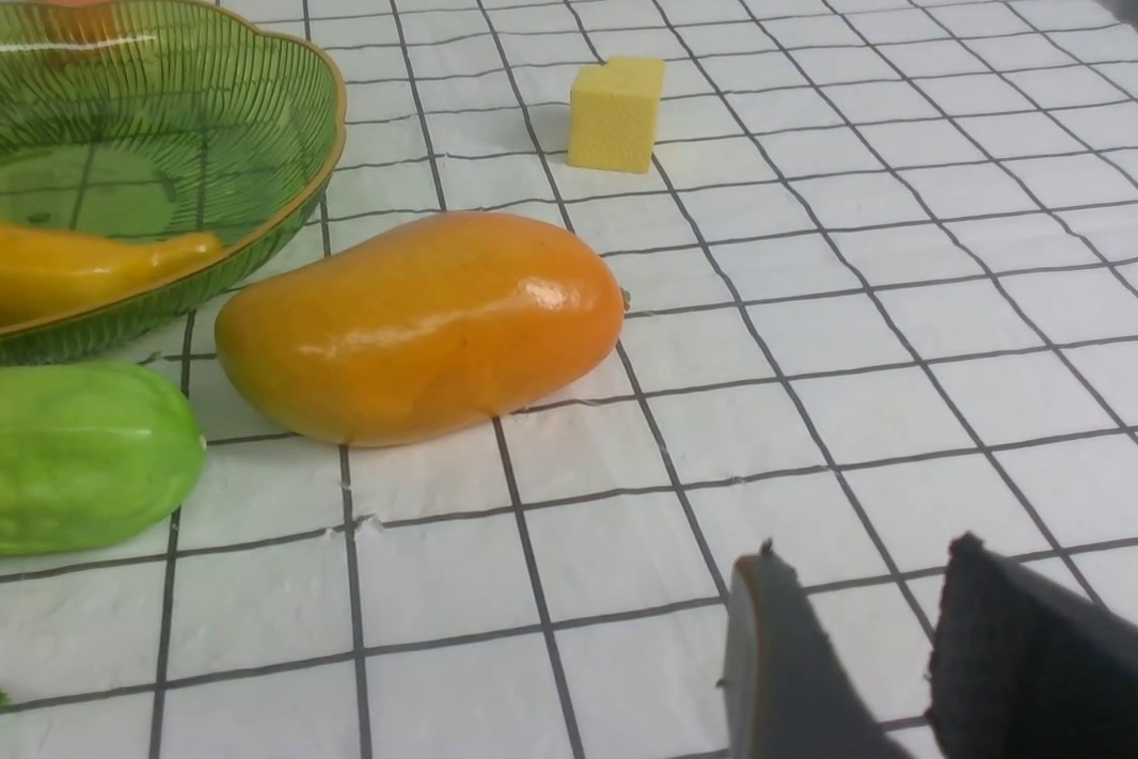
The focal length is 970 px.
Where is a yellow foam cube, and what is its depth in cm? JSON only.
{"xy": [615, 90], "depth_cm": 39.8}
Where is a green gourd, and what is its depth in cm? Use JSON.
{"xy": [41, 456], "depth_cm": 23.8}
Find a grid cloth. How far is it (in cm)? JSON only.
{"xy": [867, 394], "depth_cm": 31.3}
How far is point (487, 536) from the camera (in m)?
0.269
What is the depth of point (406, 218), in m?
0.391
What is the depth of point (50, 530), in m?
0.247
